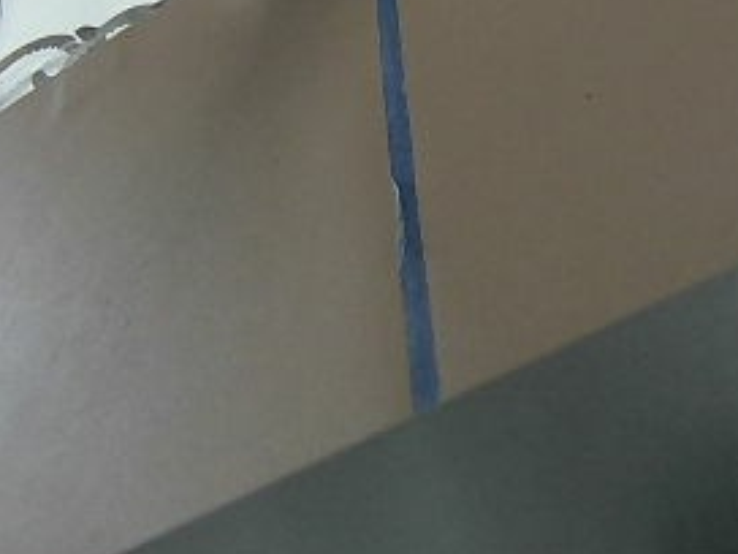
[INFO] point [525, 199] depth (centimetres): 39.9
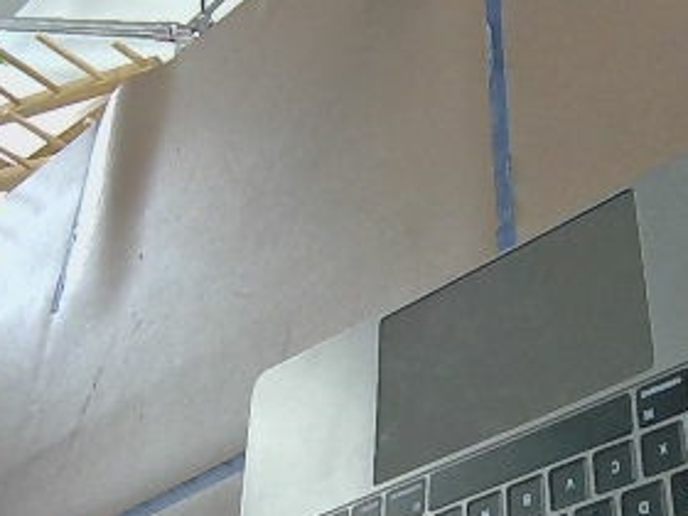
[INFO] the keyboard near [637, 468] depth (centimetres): 37.0
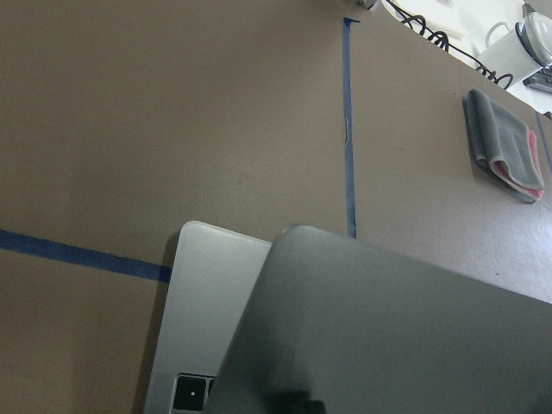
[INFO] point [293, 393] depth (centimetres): 14.6
